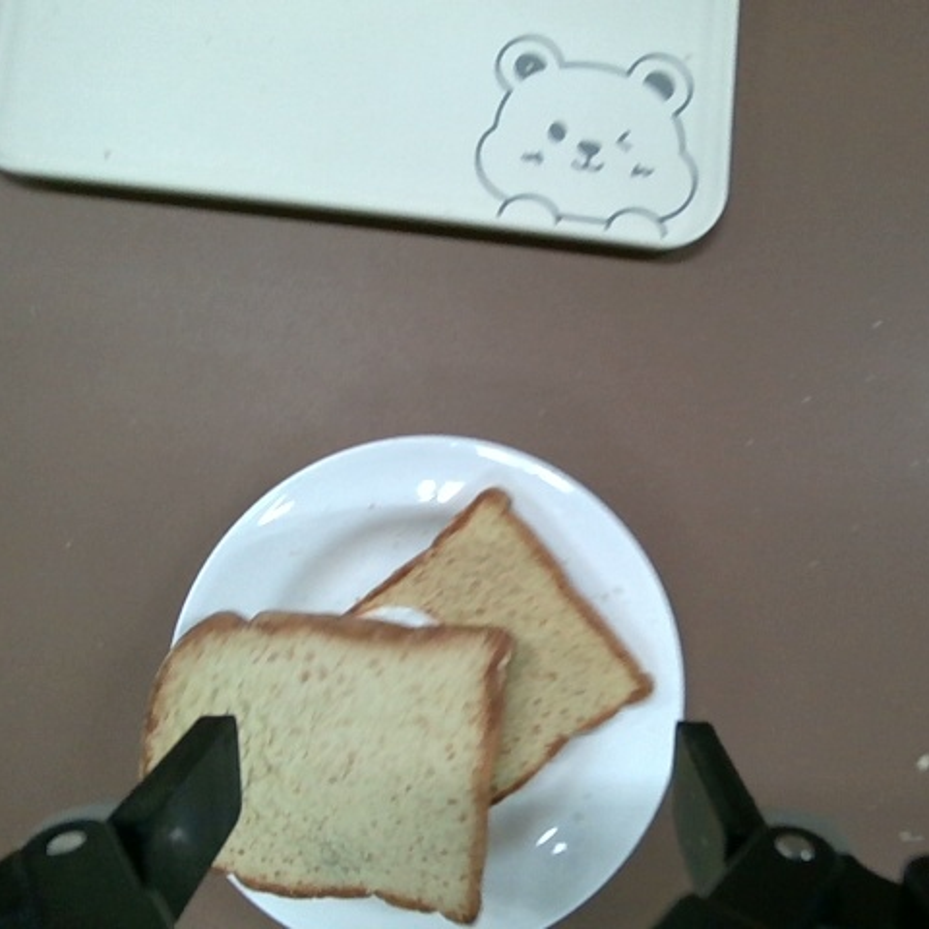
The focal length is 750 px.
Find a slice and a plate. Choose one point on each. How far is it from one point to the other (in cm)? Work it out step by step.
Slice: pixel (372, 720), depth ≈ 29.6 cm
Plate: pixel (349, 517), depth ≈ 34.3 cm
Difference in the image plane ≈ 8.0 cm
Depth difference = 34.3 - 29.6 = 4.7 cm
Straight-line distance = √(difference in the image plane² + depth difference²) = √(8.0² + 4.7²) = 9.3 cm
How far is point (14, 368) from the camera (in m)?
0.362
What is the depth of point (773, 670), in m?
0.375
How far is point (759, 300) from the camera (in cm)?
39.3
